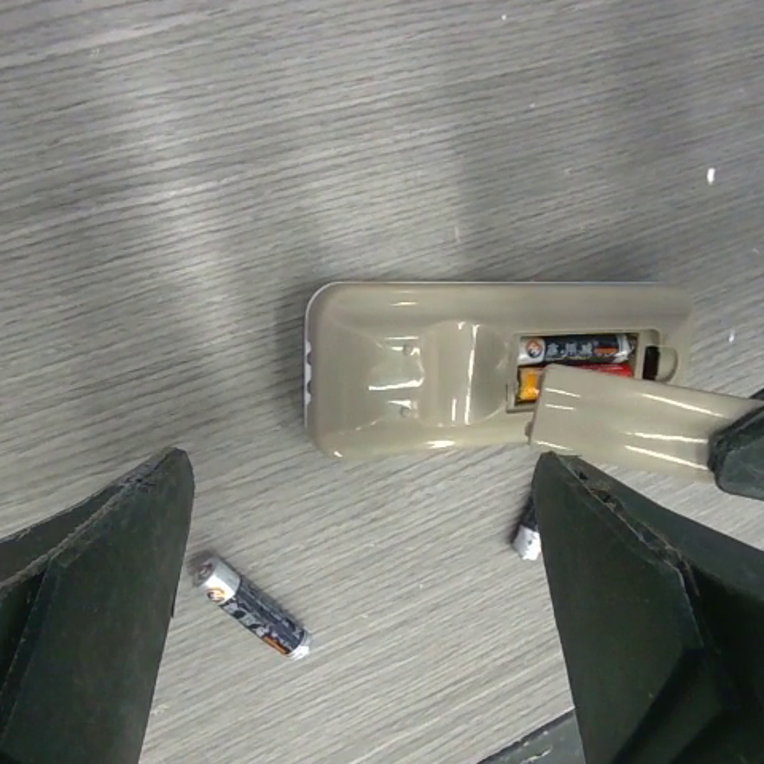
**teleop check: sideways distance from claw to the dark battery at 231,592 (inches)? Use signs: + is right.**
-1.6

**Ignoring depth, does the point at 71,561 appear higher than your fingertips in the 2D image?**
no

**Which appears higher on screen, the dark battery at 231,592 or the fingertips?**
the fingertips

